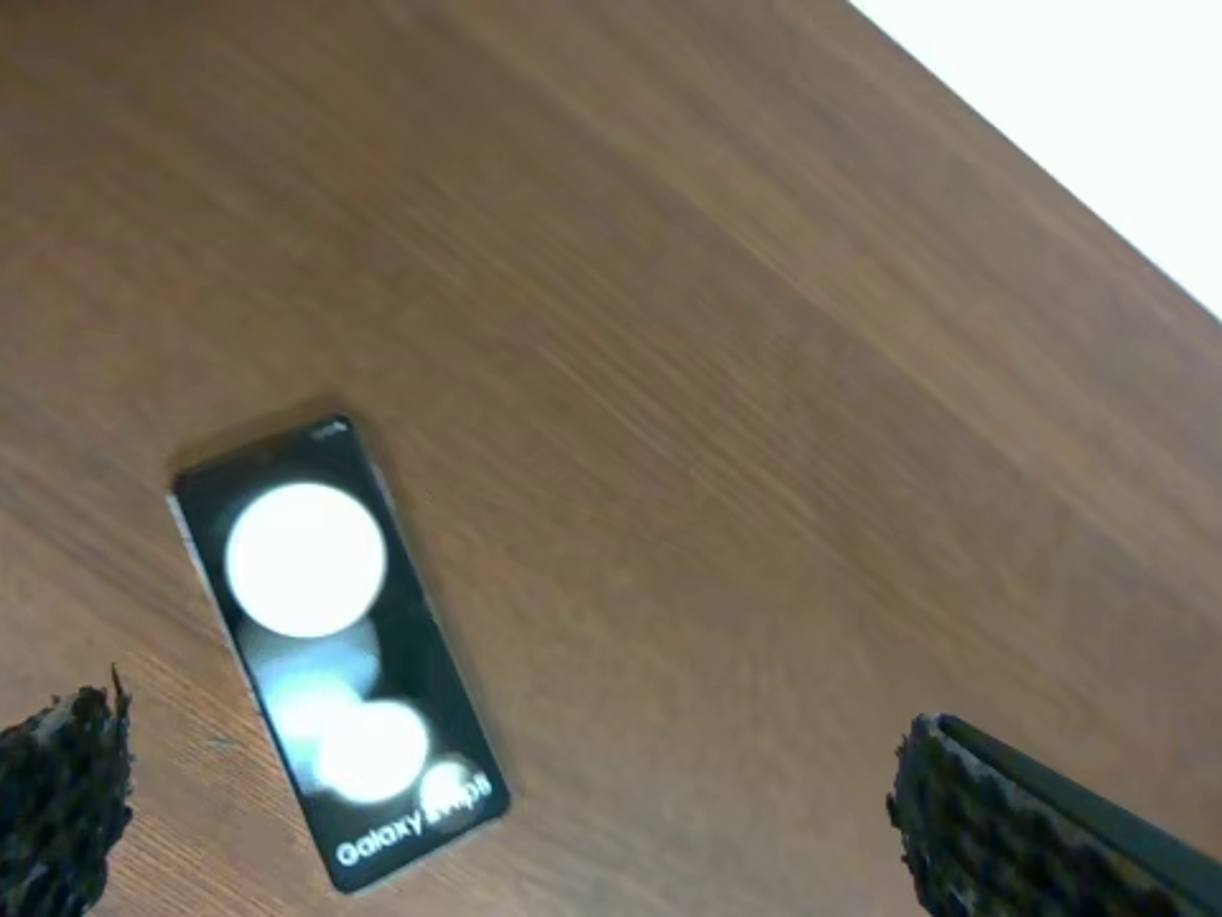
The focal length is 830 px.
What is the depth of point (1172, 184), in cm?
39.1
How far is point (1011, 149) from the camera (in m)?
0.423
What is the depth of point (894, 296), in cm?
39.4
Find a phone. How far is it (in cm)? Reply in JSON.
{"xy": [286, 520], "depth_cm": 30.5}
